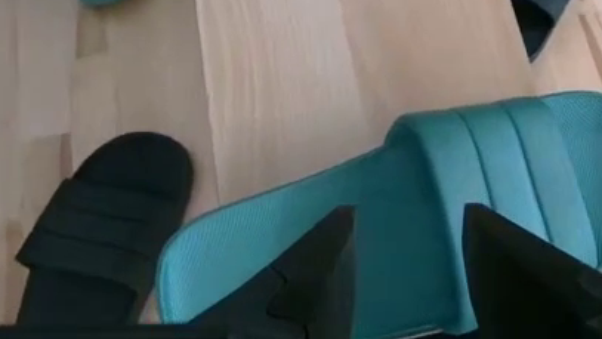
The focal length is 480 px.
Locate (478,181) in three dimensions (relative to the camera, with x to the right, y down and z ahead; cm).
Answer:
(7.8, 0.5, 20.3)

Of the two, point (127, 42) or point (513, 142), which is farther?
point (127, 42)

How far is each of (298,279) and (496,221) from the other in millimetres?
43

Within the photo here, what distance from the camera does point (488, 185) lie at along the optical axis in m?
0.20

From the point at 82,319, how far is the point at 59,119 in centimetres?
18.3

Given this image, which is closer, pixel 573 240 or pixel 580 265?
pixel 580 265

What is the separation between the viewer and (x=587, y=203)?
0.23 metres

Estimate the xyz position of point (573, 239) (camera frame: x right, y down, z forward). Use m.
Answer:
(0.122, 0.032, 0.201)

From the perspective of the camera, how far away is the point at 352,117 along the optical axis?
282 millimetres

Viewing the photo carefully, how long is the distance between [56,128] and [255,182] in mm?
260

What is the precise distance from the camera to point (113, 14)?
1.557 ft

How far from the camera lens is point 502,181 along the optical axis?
7.91 inches

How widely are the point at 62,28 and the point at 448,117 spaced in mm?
406

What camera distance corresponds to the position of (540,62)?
0.42m

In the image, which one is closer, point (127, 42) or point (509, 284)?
point (509, 284)

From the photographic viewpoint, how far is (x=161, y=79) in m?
0.46

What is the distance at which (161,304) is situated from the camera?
0.24m

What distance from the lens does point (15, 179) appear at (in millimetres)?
452

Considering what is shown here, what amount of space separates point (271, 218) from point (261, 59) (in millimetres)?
105

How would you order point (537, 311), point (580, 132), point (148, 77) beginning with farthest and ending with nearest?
point (148, 77) > point (580, 132) > point (537, 311)

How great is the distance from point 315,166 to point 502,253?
0.671 ft

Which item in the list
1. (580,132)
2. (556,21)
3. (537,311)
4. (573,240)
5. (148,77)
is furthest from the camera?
(148,77)

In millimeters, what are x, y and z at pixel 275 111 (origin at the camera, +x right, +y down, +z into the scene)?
(-14, -35, 290)
